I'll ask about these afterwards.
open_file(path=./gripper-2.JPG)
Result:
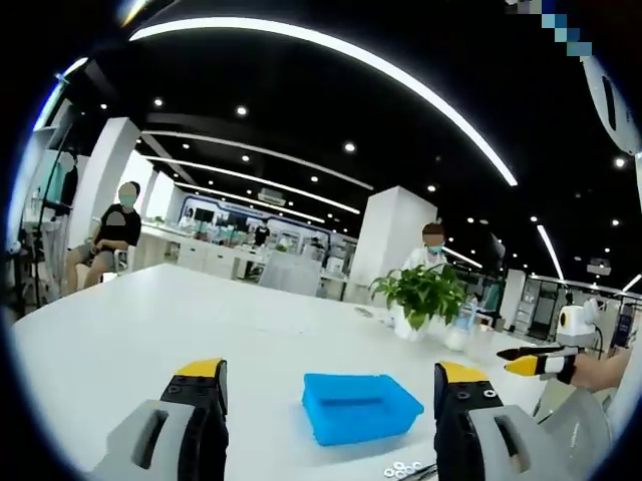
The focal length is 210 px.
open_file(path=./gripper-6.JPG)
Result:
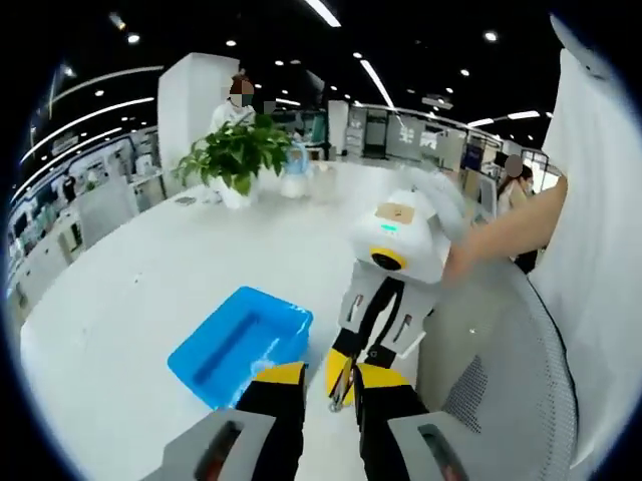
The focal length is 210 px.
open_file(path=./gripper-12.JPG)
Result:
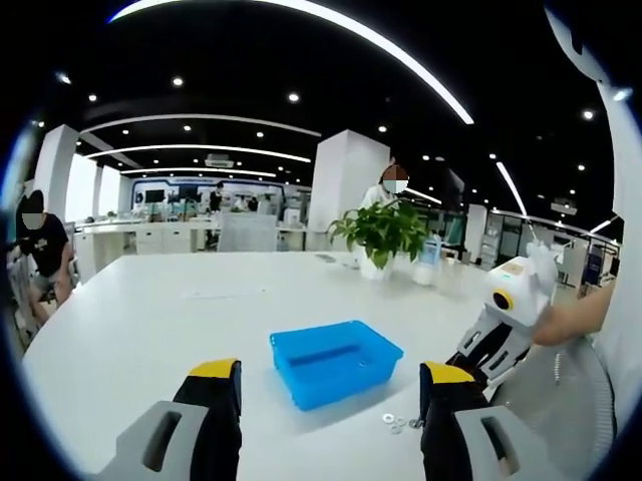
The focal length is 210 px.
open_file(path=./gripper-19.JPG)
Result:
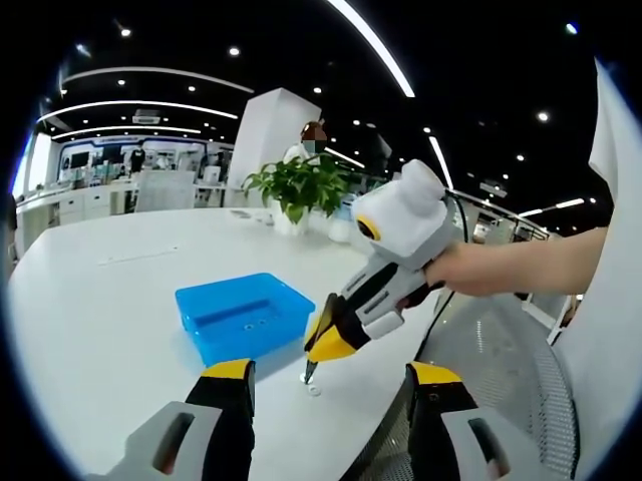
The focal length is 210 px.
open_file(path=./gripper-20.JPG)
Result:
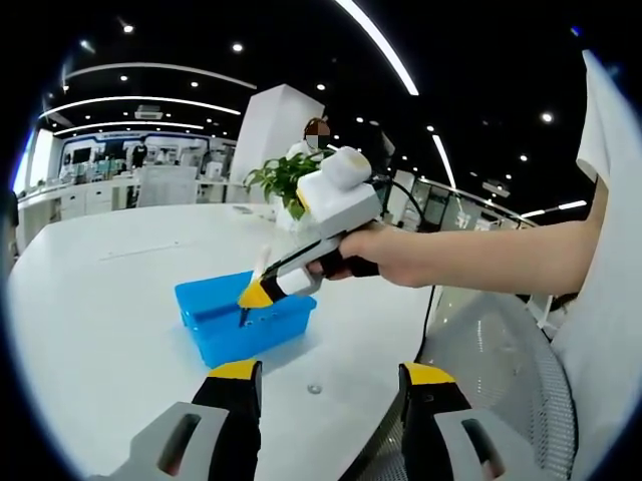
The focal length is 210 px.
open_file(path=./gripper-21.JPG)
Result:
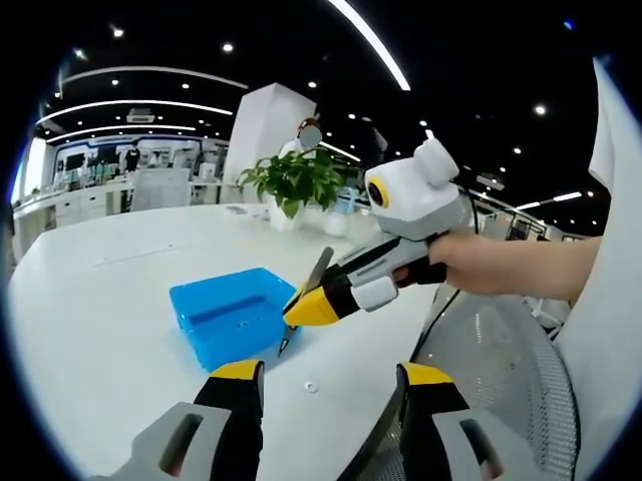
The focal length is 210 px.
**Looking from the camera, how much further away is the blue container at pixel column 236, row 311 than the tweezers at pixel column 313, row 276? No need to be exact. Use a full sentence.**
The offset in depth of the blue container at pixel column 236, row 311 relative to the tweezers at pixel column 313, row 276 is 0.1 metres.

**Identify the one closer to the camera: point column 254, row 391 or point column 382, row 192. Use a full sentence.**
Of point column 254, row 391 and point column 382, row 192, the shallower in depth is point column 254, row 391.

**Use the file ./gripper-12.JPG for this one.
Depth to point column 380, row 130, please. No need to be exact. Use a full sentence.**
The z-distance from the camera to point column 380, row 130 is 3.0 metres.

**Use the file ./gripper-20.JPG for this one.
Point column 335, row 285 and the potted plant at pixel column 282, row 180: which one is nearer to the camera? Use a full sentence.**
Of point column 335, row 285 and the potted plant at pixel column 282, row 180, nearest the camera position is point column 335, row 285.

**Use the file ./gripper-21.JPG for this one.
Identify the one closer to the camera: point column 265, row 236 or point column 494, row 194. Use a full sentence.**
Weighing point column 265, row 236 against point column 494, row 194 for camera distance, the nearer is point column 265, row 236.

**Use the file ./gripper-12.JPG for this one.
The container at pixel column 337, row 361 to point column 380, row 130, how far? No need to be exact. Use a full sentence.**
The distance separating the container at pixel column 337, row 361 and point column 380, row 130 is roughly 3.7 metres.

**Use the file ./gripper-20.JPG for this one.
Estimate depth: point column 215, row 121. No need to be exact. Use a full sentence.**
From where the picture was taken, point column 215, row 121 is about 3.7 metres away.

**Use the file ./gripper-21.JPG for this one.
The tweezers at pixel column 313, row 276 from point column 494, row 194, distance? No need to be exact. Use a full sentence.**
Point column 494, row 194 lies at a distance from the tweezers at pixel column 313, row 276 of about 5.9 metres.

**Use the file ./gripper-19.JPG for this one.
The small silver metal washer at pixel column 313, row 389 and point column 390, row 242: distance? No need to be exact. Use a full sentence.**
The distance from the small silver metal washer at pixel column 313, row 389 to point column 390, row 242 is 0.2 metres.

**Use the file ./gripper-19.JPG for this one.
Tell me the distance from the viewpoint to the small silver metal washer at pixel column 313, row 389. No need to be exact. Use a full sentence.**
The distance from the camera to the small silver metal washer at pixel column 313, row 389 comes out to 0.2 metres.

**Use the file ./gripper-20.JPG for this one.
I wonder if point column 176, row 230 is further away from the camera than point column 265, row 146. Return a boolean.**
false

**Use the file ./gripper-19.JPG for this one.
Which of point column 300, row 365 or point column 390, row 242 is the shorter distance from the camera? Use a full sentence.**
Of point column 300, row 365 and point column 390, row 242, the camera is closer to point column 390, row 242.

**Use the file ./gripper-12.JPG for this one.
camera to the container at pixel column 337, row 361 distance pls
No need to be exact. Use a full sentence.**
The z-distance from the camera to the container at pixel column 337, row 361 is 0.3 metres.

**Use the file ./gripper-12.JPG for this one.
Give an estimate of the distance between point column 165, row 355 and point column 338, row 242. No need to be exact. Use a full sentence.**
distance from point column 165, row 355 to point column 338, row 242 is roughly 2.8 metres

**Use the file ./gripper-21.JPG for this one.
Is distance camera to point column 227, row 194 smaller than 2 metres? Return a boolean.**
false

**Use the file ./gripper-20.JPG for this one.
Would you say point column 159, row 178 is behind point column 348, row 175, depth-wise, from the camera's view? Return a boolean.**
true

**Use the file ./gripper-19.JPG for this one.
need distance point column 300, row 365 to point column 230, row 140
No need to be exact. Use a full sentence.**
The 3D distance between point column 300, row 365 and point column 230, row 140 comes to 5.5 metres.

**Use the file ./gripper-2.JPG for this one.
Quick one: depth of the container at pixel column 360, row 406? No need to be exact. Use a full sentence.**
The picture puts the container at pixel column 360, row 406 at a depth of 0.3 metres.

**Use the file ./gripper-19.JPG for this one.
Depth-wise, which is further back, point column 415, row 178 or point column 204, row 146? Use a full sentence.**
Comparing point column 415, row 178 with point column 204, row 146, the object at greater depth is point column 204, row 146.

